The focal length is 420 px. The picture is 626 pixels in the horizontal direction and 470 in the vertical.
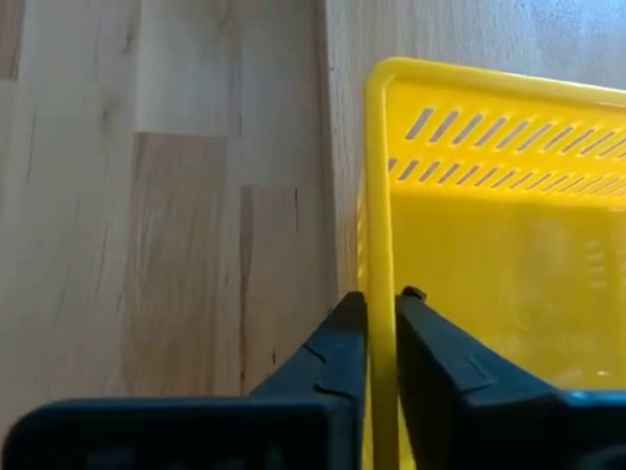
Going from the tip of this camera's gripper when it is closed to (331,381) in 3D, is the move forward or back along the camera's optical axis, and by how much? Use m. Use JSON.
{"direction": "back", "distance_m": 0.046}

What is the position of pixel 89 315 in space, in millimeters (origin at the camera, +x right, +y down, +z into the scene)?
(-83, 30, 163)

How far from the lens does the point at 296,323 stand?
0.177 metres

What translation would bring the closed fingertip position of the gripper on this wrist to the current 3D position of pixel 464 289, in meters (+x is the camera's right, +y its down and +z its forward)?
(0.041, 0.002, 0.053)

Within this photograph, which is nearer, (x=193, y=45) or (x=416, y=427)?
(x=416, y=427)

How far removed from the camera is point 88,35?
0.598 feet

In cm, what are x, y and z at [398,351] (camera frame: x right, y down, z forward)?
(1.9, 2.6, 9.4)

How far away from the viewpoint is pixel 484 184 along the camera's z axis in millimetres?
161

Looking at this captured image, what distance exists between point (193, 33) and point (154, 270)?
106 millimetres

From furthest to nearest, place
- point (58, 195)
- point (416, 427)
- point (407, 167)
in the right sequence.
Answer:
point (58, 195) → point (407, 167) → point (416, 427)

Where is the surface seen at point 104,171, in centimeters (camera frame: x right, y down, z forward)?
(-8.2, -2.5, 17.3)

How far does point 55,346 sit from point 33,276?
0.089ft

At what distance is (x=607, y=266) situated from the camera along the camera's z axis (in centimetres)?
17.1

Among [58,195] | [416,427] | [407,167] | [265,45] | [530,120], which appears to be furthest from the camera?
[265,45]

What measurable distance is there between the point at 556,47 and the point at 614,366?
0.484ft

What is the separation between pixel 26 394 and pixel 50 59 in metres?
0.129

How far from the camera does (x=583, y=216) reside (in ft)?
0.567

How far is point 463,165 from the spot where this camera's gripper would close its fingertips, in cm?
6.6

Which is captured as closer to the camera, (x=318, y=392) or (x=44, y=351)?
(x=318, y=392)

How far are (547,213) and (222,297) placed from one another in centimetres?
13.9

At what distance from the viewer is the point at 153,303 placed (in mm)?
168

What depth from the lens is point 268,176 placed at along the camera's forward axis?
18.6cm

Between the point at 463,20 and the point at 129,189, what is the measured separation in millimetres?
172

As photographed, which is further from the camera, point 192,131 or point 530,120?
point 192,131

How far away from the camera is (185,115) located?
18.4 cm

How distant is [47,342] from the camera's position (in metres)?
0.158

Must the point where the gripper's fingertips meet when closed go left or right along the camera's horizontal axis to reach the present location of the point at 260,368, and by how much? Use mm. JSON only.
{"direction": "left", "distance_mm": 39}
